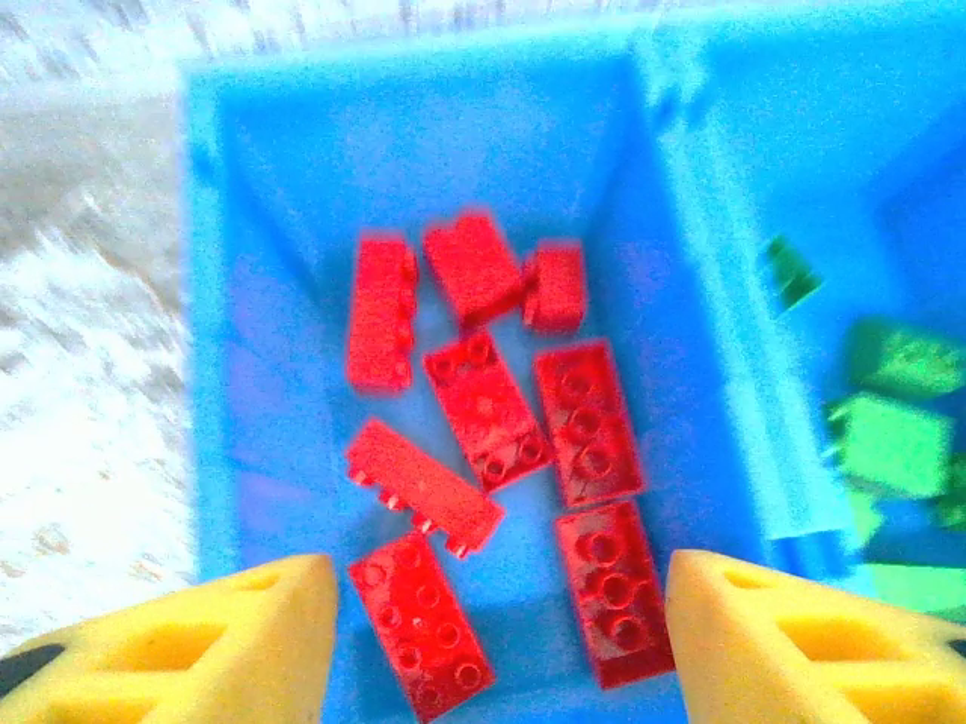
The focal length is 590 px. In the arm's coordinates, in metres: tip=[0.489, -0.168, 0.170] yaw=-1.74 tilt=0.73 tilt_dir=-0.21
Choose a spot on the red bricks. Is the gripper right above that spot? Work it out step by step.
Red bricks: at (483, 408)
Going straight down, the gripper lands at: (485, 552)
Error right in the image ≈ -0.002 m
Error up in the image ≈ 0.059 m
Image right, in the arm's axes = (cos(yaw), sin(yaw)) = (cos(-1.74), sin(-1.74)) = (-0.168, -0.986)
Image up, in the arm's axes = (-sin(yaw), cos(yaw)) = (0.986, -0.168)
Move = error right · image right + error up · image up = -0.002 · (-0.168, -0.986) + 0.059 · (0.986, -0.168) = (0.059, -0.008) m
New position = tip + move = (0.489, -0.168) + (0.059, -0.008) = (0.548, -0.176) m
Distance to move = √(0.059² + (-0.008)²) = 0.060 m
Lined up (within 0.02 m)? 0.060 ≥ 0.02, so no
